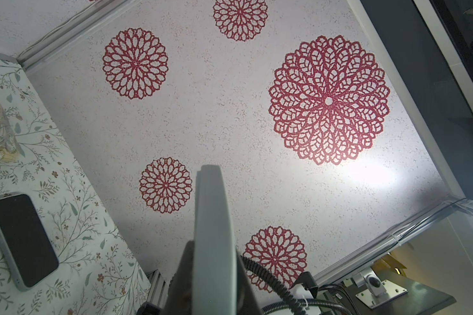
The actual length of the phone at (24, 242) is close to 15 centimeters.
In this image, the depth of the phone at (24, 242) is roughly 37 centimeters.
